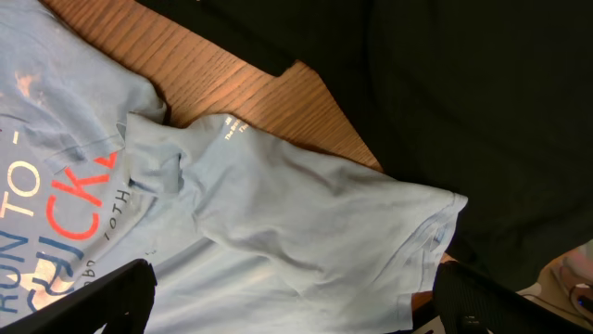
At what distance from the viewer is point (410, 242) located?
35.8 centimetres

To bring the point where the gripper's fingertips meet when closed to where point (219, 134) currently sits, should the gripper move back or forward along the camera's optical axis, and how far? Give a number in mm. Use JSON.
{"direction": "forward", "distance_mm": 219}

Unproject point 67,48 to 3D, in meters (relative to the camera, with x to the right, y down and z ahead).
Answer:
(-0.217, -0.112, 0.285)

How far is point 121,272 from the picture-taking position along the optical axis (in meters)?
0.080

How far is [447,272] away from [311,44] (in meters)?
0.247

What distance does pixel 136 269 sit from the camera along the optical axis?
8.5 cm

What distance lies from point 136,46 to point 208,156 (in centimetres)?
12.5

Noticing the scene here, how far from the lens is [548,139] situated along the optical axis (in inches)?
12.87

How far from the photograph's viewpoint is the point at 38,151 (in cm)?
31.0

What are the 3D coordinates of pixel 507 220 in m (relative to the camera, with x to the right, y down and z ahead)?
(0.254, 0.065, 0.354)

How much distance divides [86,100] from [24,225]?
165mm

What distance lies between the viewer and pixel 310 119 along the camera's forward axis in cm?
31.4

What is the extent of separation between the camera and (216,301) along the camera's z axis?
368 millimetres

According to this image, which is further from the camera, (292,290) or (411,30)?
(292,290)

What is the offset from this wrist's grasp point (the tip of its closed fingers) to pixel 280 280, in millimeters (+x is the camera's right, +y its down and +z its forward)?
(-16, 103, 267)

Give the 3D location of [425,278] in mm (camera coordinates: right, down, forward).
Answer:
(165, 141, 373)

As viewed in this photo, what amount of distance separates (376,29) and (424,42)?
50 millimetres

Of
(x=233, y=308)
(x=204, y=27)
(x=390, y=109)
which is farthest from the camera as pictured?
(x=233, y=308)

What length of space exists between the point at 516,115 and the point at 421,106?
0.106 m

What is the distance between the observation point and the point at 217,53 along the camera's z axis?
293 millimetres

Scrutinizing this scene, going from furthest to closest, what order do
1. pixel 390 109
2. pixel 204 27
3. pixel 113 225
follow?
pixel 113 225, pixel 390 109, pixel 204 27

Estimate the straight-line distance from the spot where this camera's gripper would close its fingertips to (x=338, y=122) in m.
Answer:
0.240

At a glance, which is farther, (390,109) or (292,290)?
(292,290)

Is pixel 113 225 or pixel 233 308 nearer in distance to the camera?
pixel 113 225

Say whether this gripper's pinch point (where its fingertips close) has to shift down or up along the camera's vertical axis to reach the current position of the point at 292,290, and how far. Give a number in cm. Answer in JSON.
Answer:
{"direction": "down", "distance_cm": 11.8}

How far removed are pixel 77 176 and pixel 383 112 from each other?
13.06 inches

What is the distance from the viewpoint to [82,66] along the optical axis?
290 mm
